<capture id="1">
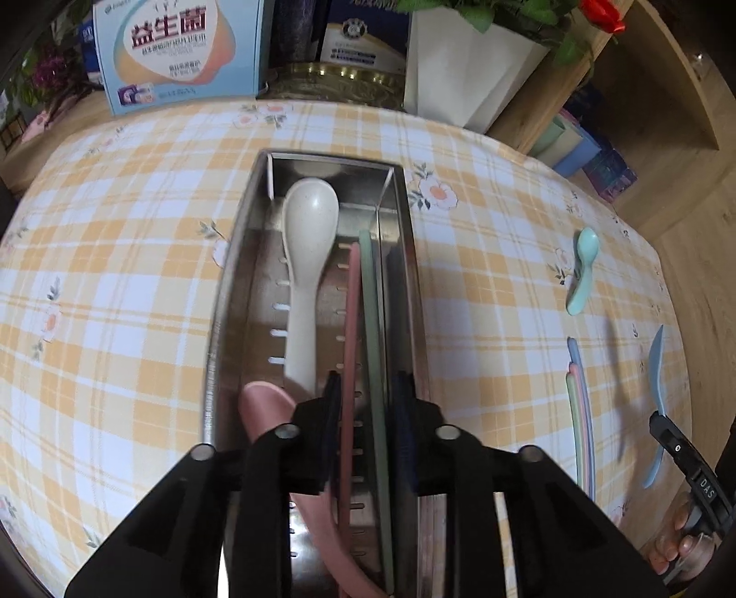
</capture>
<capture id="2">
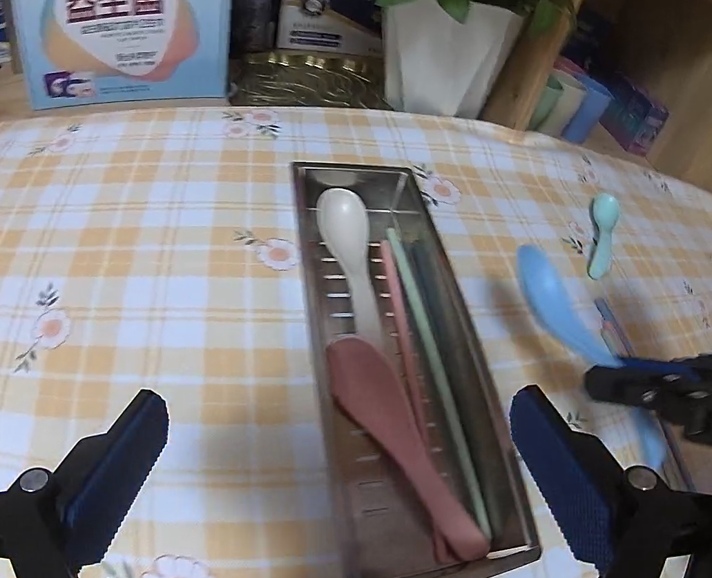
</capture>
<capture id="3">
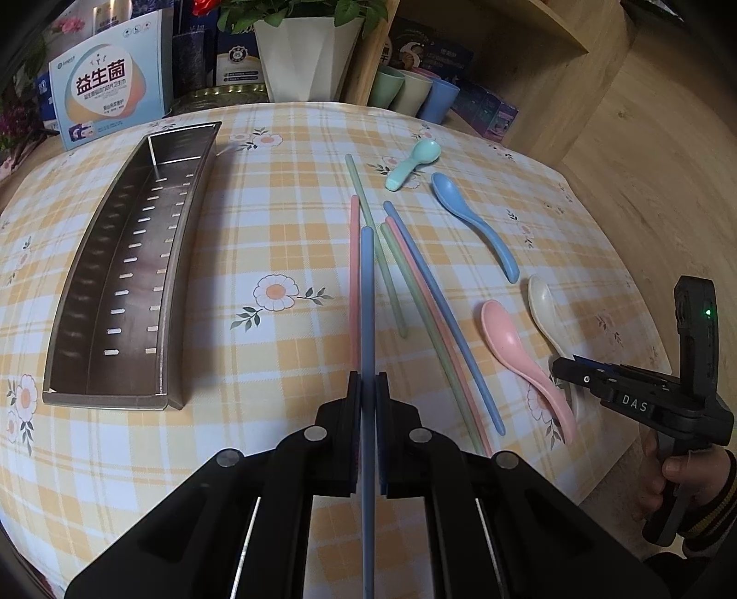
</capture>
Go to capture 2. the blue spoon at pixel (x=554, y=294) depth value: 8.6 in
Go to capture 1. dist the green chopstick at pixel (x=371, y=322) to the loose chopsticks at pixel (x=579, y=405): 7.7 in
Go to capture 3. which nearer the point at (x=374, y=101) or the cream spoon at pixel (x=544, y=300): the cream spoon at pixel (x=544, y=300)
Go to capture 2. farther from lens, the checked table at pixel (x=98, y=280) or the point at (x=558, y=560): the checked table at pixel (x=98, y=280)
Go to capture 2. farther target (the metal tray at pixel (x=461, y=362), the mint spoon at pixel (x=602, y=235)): the mint spoon
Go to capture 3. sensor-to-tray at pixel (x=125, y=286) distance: 6.2 in
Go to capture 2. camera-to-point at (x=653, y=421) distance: 10.7 in
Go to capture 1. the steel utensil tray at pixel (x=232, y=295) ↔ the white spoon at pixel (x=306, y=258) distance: 2.1 in
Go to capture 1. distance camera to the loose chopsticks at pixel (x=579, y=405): 7.1 in
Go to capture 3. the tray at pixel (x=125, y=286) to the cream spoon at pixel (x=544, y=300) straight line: 14.6 in
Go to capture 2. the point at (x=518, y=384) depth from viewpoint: 10.7 in
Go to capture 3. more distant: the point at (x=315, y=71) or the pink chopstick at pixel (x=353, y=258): the point at (x=315, y=71)
